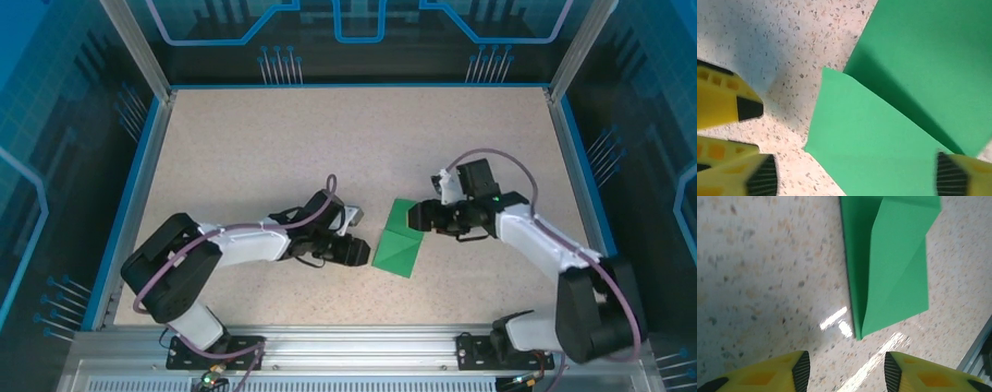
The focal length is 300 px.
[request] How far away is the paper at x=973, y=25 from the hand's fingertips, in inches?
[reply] 3.8
